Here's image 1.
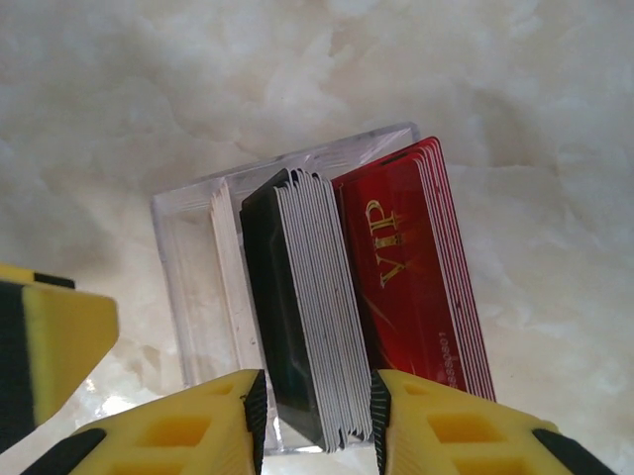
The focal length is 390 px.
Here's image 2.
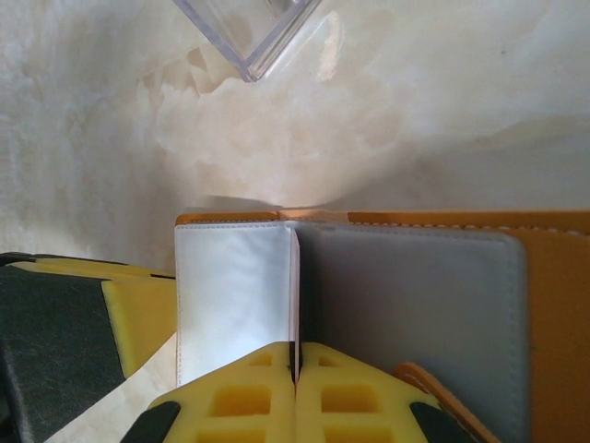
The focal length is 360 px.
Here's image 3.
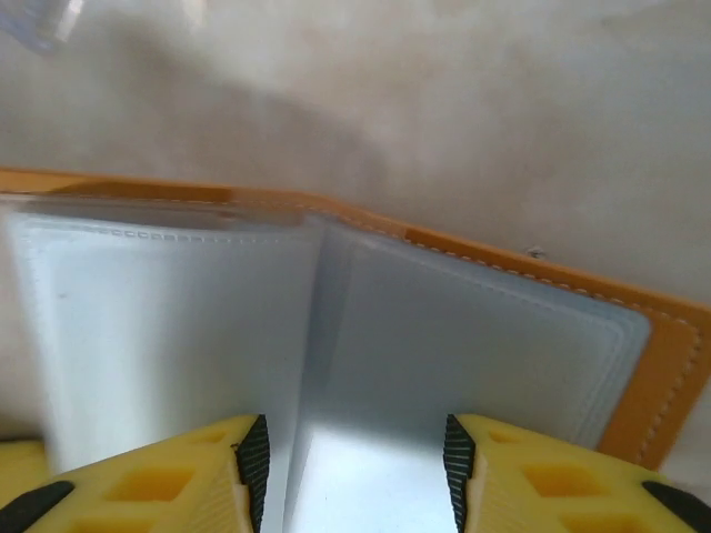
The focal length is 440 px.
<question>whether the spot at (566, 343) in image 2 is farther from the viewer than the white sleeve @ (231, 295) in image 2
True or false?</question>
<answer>false</answer>
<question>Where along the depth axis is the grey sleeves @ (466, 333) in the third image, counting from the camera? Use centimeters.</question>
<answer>8.8 centimeters</answer>
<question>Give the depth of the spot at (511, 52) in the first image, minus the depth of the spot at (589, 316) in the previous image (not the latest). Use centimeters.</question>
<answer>11.9 centimeters</answer>
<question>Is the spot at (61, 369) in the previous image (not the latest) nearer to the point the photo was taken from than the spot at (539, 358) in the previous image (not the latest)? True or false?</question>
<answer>false</answer>
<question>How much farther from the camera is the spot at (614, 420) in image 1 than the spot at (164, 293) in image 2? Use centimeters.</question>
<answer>3.6 centimeters</answer>
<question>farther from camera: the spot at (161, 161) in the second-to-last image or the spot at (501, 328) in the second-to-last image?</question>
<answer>the spot at (161, 161) in the second-to-last image</answer>
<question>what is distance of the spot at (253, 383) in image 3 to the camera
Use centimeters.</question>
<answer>8.9 centimeters</answer>
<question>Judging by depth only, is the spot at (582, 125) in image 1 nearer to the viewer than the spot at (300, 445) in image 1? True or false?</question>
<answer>false</answer>
